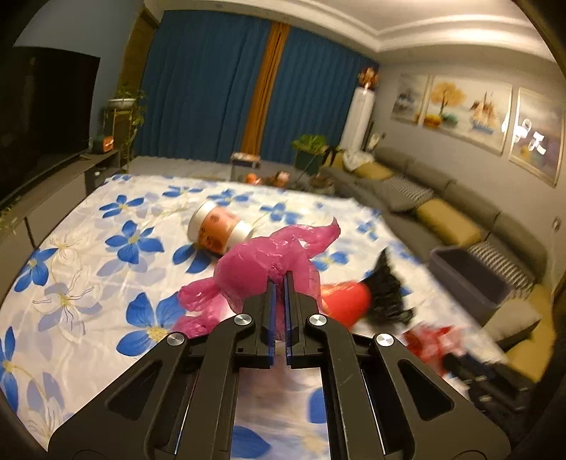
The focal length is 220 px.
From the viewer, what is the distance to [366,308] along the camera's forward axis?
0.232m

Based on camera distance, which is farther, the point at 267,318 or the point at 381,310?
the point at 381,310

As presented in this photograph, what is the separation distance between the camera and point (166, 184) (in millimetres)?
475

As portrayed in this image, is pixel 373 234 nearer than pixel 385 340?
No

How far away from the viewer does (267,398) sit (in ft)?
0.479

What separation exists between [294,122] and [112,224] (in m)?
3.160

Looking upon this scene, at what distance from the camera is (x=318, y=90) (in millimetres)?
2799

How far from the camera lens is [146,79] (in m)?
2.088

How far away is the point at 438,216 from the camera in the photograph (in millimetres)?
1471

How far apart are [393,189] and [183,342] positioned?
2181mm

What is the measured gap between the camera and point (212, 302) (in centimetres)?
15.3

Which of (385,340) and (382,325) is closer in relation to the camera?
(385,340)

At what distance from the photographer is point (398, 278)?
0.258 meters

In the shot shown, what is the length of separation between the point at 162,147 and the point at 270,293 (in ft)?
10.913

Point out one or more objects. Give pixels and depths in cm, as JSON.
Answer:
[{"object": "white-lidded cup", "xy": [221, 230], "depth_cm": 28.0}, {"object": "pink plastic bag", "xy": [269, 265], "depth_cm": 12.1}]

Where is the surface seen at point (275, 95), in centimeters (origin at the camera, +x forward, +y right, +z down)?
(272.7, -7.1, -188.2)

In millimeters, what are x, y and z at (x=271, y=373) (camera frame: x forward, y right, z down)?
(171, -9, 141)

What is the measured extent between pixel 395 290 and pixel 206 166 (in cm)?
289.5
